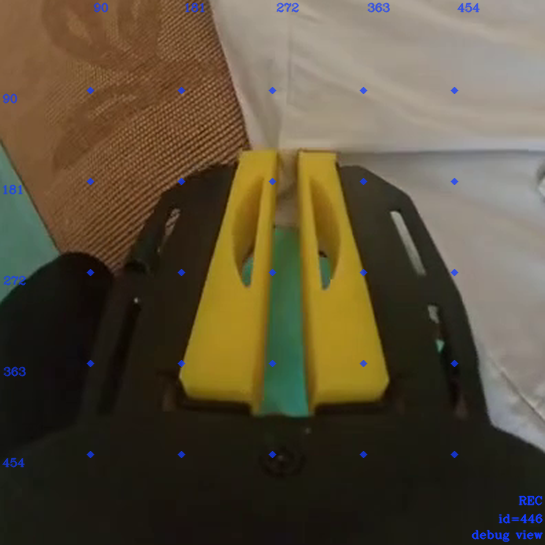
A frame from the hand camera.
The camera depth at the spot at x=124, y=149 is 21.7 cm.
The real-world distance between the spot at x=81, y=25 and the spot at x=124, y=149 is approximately 10.4 cm.
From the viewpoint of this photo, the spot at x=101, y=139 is 21.9 cm away.
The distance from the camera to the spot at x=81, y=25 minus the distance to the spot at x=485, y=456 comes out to 16.0 cm.
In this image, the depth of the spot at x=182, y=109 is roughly 20.8 cm.
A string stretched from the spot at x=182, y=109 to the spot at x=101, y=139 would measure 5.8 cm.
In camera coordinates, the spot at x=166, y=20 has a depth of 20.3 cm.
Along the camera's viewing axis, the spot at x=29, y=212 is 23.7 cm out.
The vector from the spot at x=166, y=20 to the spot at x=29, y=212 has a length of 16.0 cm.
